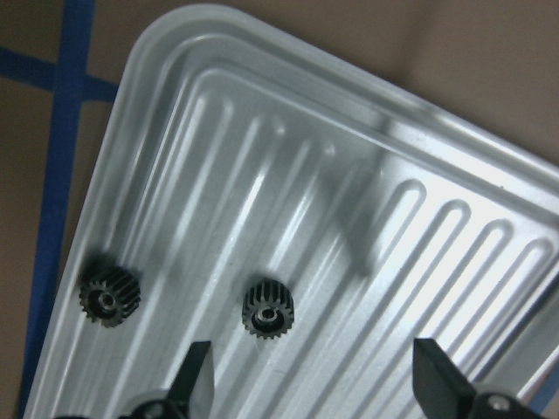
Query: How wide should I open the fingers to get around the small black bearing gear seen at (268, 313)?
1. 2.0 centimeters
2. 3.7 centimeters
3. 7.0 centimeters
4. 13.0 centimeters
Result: 1
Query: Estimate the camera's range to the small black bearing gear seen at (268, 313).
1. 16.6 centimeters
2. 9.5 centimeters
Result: 1
